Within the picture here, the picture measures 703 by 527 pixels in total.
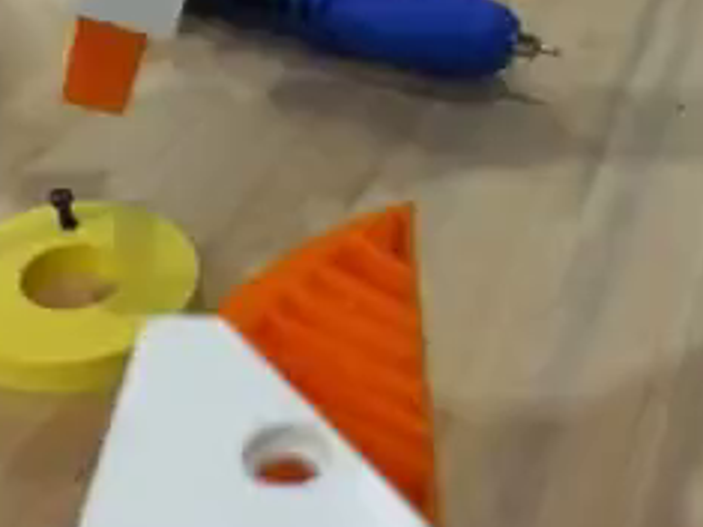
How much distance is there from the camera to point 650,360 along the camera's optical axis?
0.40 meters

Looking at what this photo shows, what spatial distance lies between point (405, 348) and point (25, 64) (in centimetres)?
43.6

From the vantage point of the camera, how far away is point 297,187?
47.8 cm

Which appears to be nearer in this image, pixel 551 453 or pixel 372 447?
pixel 372 447

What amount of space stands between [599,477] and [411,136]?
0.21 meters

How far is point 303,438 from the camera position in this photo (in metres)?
0.14

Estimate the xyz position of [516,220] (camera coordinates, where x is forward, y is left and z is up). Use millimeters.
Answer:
(464, -71, 19)

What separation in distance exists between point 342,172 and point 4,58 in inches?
7.52

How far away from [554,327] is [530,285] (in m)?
0.02

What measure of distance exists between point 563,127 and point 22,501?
302 millimetres

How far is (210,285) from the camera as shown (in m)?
0.43

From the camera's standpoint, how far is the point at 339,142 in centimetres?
50.6

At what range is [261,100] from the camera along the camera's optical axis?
0.53 m

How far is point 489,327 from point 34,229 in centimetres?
17.7

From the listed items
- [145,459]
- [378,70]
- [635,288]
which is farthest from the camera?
[378,70]

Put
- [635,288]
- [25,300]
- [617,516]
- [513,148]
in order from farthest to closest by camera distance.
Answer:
[513,148] → [635,288] → [25,300] → [617,516]

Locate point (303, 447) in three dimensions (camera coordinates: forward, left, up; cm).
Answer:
(13.6, 0.6, -2.2)

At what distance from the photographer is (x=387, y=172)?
1.601 feet

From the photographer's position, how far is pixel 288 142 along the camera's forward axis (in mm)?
504

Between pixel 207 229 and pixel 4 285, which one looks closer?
pixel 4 285

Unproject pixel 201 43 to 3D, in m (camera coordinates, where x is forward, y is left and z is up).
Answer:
(0.570, 0.078, 0.115)

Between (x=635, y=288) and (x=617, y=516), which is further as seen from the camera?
(x=635, y=288)

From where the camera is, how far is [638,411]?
383mm
